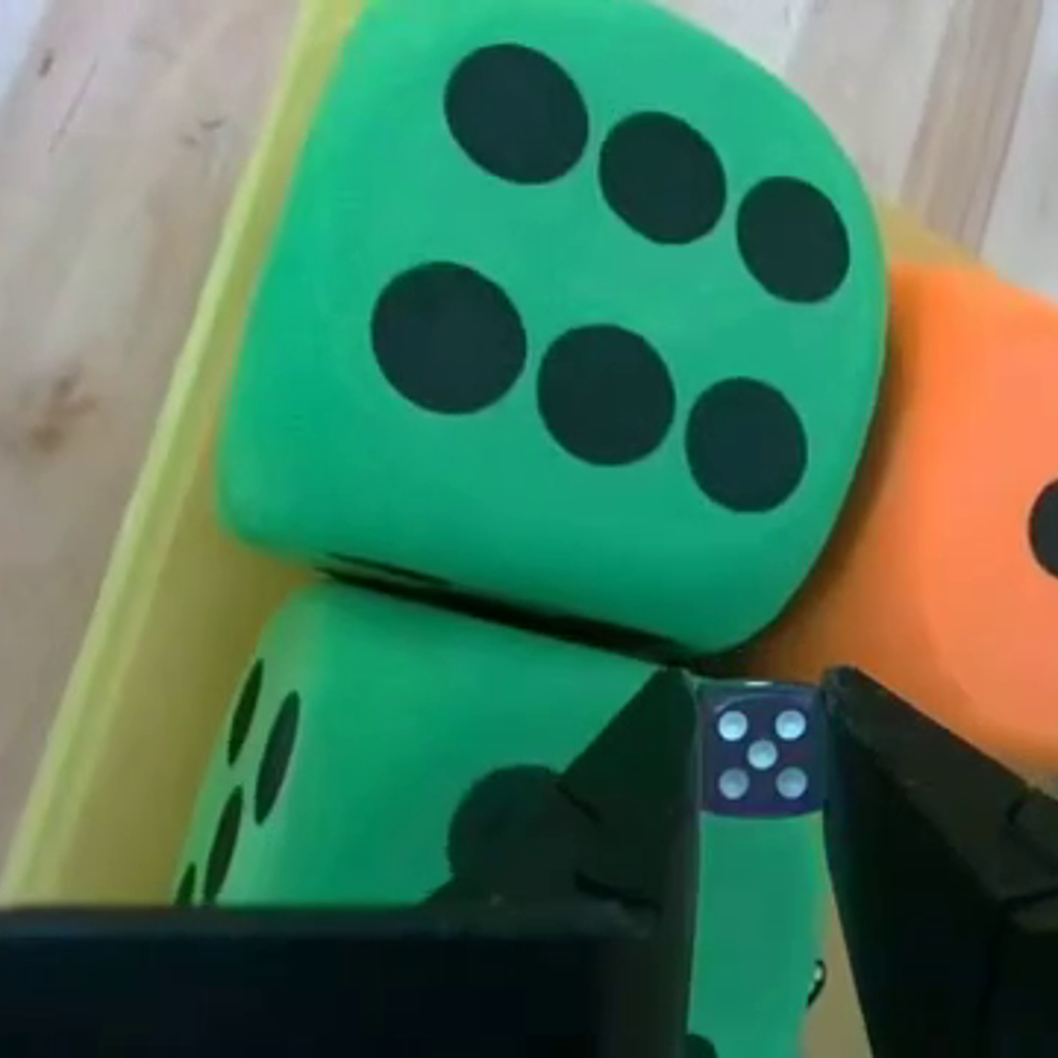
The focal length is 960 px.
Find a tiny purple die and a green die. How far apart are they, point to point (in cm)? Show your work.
Tiny purple die: at (762, 750), depth ≈ 9.5 cm
Green die: at (553, 398), depth ≈ 10.9 cm
Gap across the image ≈ 4.3 cm
Depth gap = 10.9 - 9.5 = 1.4 cm
Total distance = √(gap across the image² + depth gap²) = √(4.3² + 1.4²) = 4.5 cm
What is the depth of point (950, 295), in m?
0.155
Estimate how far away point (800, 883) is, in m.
0.134
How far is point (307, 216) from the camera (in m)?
0.103
